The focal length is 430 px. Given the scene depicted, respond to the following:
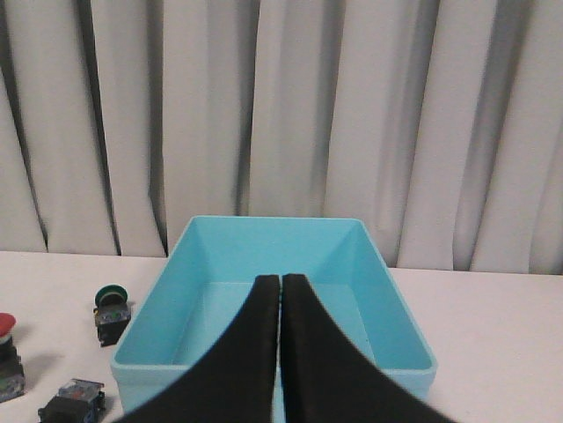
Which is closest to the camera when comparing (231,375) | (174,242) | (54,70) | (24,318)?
(231,375)

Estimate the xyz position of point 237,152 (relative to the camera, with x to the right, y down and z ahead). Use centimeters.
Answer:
(-5.9, -7.0, 62.4)

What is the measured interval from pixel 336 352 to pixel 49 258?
713 millimetres

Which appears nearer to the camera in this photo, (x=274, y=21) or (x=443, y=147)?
(x=274, y=21)

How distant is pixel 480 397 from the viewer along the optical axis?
1.417ft

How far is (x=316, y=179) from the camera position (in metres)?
0.65

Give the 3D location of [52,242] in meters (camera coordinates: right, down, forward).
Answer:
(-0.362, 0.066, 0.699)

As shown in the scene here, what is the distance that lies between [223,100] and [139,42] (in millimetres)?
129

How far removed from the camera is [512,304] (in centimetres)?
60.1

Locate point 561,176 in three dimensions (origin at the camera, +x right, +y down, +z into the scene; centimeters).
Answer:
(40.1, -3.5, 62.0)

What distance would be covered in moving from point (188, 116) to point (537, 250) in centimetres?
56.0

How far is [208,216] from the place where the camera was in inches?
23.22

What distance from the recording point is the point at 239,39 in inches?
22.39

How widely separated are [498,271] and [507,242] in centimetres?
5.5

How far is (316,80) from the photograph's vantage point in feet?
1.92

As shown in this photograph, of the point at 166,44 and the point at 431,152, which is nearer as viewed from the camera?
the point at 166,44

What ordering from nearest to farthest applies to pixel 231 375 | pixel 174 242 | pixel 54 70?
pixel 231 375, pixel 54 70, pixel 174 242

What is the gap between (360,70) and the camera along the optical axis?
565 mm

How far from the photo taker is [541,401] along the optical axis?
430 millimetres

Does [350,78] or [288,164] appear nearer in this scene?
[350,78]

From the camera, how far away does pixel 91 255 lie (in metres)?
0.70

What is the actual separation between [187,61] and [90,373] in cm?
38.1

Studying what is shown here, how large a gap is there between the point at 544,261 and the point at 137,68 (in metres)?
0.67
